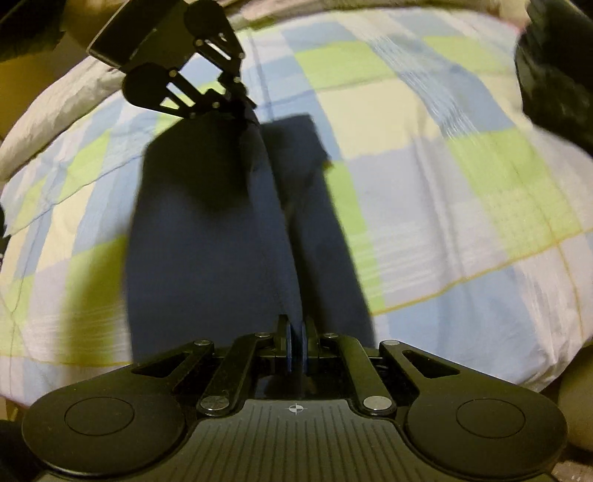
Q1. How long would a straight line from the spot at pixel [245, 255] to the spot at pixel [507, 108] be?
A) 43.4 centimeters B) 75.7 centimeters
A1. A) 43.4 centimeters

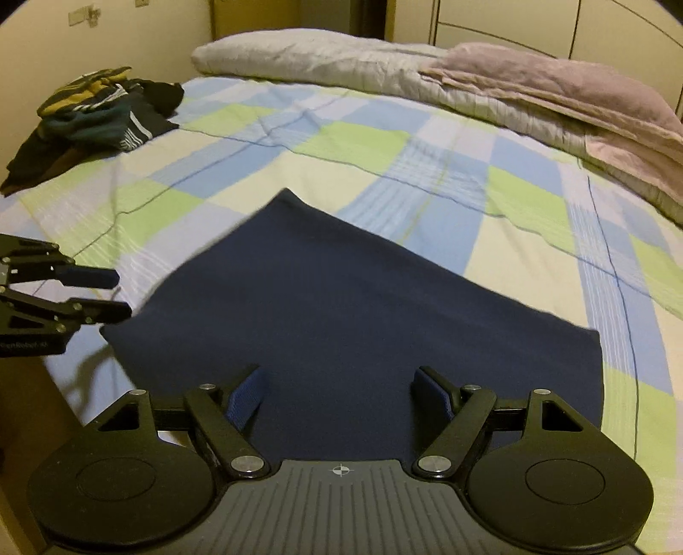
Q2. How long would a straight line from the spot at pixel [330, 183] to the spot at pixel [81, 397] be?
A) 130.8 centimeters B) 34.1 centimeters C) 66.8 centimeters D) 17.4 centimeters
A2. B) 34.1 centimeters

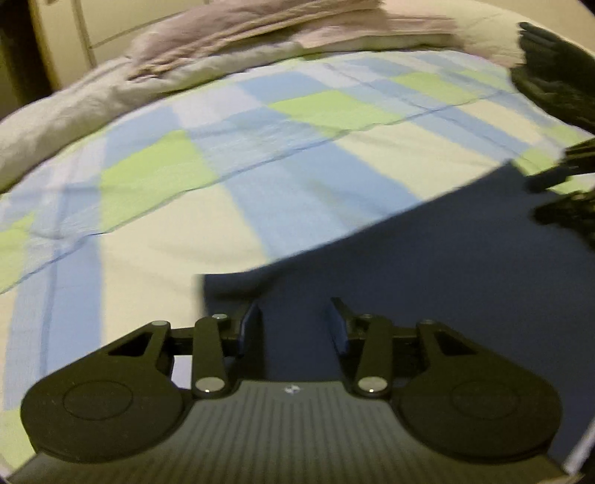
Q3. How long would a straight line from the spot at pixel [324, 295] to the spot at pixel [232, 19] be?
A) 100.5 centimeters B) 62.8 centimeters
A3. B) 62.8 centimeters

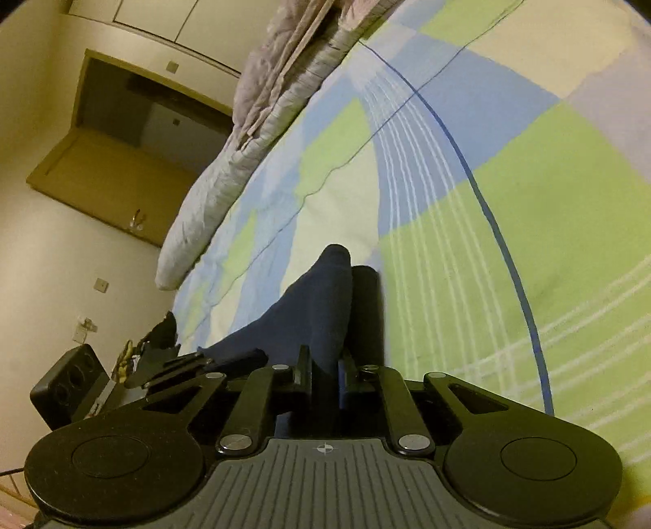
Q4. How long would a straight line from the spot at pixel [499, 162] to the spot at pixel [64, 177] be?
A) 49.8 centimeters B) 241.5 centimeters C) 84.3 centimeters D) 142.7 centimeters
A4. B) 241.5 centimeters

